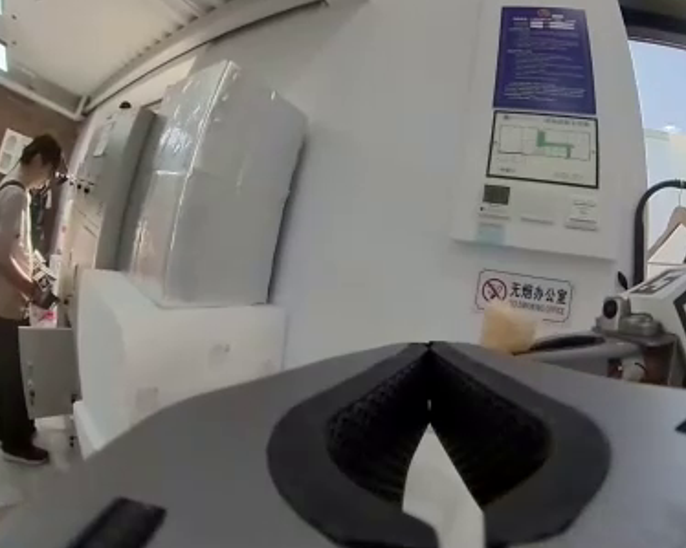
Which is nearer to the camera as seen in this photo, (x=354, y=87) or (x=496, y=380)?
(x=496, y=380)

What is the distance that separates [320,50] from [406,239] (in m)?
0.979

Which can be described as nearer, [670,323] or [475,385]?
[475,385]

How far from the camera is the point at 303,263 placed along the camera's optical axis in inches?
38.56

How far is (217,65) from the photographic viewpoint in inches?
26.69

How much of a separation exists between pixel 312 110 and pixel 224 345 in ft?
2.883

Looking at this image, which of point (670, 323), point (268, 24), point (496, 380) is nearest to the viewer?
point (496, 380)

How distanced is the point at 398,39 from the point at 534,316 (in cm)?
109.0

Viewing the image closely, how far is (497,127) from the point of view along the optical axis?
0.607 meters

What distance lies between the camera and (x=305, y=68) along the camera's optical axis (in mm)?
1052

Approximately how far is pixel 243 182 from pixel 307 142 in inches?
12.95

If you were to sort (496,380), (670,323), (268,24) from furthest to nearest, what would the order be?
1. (268,24)
2. (670,323)
3. (496,380)

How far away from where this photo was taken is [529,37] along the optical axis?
52.7 cm

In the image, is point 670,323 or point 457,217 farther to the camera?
point 457,217

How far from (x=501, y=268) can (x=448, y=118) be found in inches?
19.23

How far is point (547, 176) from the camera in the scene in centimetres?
54.0

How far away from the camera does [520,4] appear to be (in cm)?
52.9

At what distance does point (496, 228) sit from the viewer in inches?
24.36

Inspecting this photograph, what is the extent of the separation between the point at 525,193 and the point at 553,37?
0.574m

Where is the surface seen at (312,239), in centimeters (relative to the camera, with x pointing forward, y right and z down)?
(96.3, -10.4, -11.6)

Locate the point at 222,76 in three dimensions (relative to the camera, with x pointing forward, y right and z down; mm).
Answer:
(659, -374, -521)

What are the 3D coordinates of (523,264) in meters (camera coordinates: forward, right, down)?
(0.620, 0.461, -0.005)

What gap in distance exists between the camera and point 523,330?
184 mm
